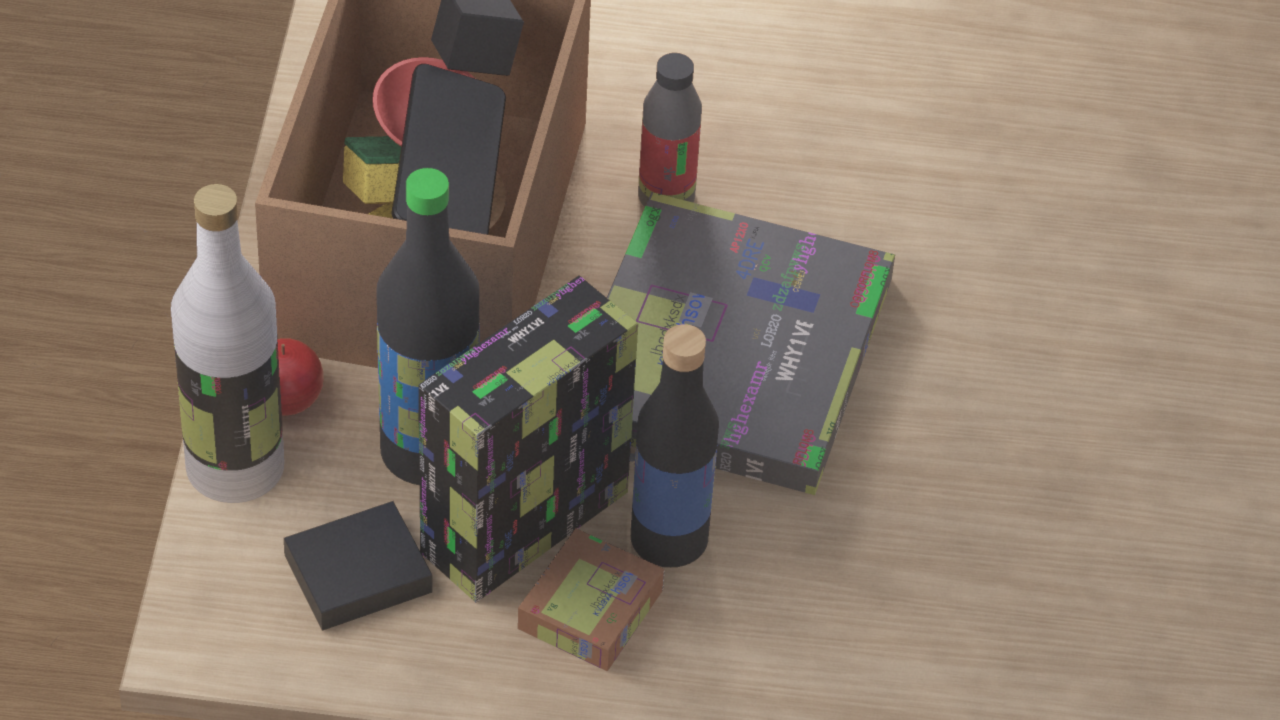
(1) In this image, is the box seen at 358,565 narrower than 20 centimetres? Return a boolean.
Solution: true
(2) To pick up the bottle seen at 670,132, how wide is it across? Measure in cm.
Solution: 5
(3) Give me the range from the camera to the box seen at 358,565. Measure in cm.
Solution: 265
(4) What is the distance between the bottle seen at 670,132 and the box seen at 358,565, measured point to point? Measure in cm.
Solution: 46
